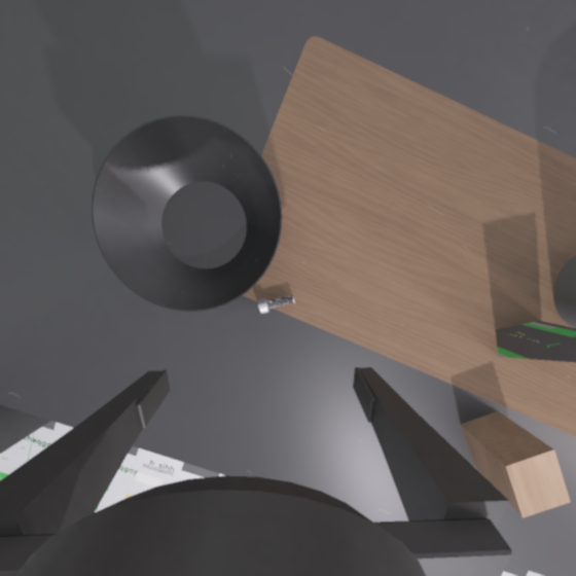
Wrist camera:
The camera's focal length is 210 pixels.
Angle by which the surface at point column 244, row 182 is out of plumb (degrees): 45°
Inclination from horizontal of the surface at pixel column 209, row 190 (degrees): 0°
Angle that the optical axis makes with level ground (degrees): 84°
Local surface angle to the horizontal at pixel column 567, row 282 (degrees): 83°
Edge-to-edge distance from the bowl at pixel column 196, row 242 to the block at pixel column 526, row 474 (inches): 9 inches
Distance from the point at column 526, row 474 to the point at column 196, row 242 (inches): 12 inches
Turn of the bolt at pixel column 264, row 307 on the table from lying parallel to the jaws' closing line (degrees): 13°
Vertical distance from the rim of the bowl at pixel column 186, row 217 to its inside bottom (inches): 1 inch
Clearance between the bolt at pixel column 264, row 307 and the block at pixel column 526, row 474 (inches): 8 inches
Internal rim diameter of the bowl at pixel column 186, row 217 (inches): 5 inches
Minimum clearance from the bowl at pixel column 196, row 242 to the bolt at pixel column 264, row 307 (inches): 1 inch
